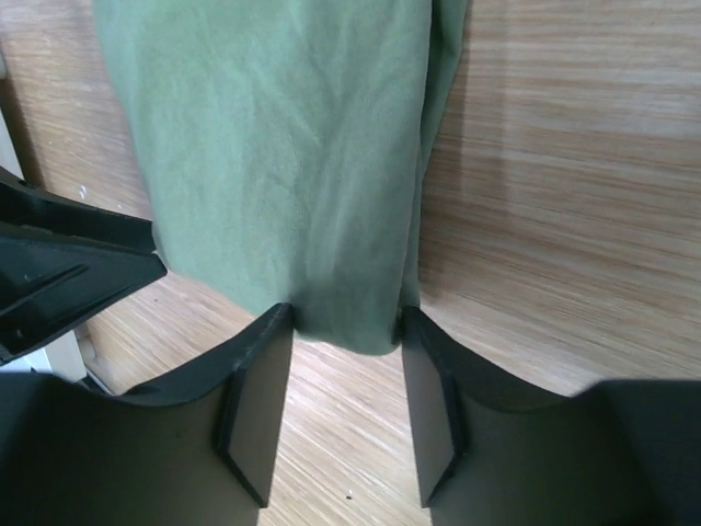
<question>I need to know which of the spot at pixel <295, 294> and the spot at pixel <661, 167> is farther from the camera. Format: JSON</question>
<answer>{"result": "spot at pixel <295, 294>"}</answer>
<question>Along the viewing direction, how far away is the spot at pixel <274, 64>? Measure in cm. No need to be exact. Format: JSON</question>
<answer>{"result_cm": 16}</answer>
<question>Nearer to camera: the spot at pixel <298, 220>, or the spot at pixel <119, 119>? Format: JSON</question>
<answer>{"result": "spot at pixel <298, 220>"}</answer>
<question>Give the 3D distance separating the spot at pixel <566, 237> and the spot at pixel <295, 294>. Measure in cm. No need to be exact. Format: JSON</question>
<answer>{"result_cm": 10}</answer>
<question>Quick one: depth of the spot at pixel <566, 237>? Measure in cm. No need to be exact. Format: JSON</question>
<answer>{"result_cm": 13}</answer>
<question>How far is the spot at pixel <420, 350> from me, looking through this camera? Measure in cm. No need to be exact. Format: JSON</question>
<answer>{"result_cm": 11}</answer>
